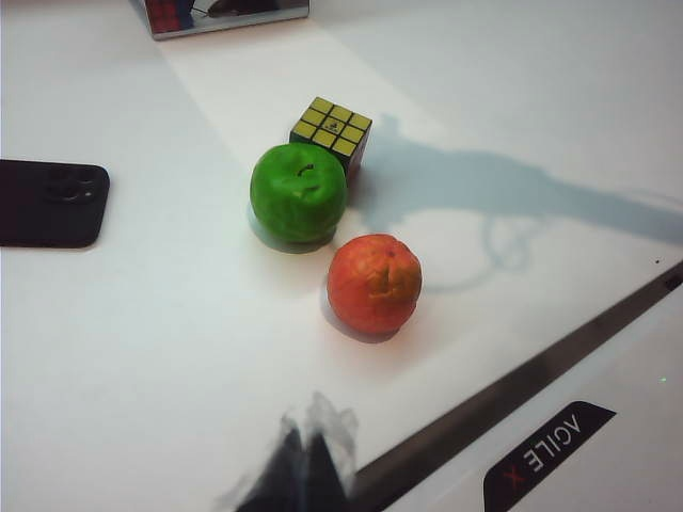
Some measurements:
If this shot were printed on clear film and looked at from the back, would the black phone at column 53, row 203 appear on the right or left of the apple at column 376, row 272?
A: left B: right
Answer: B
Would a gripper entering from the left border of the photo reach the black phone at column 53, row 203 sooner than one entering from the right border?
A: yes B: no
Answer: A
